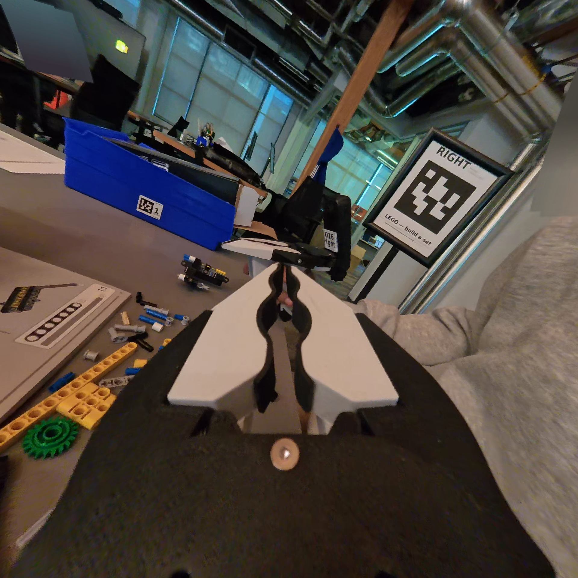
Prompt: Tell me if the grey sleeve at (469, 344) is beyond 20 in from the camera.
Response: no

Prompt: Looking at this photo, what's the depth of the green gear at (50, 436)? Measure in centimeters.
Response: about 13.5 cm

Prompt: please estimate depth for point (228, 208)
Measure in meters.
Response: about 0.451 m

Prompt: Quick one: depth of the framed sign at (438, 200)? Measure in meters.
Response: about 0.701 m

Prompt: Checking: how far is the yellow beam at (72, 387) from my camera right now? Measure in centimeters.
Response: about 15.6 cm

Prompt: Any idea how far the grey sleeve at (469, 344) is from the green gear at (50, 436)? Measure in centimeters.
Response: about 43.4 cm

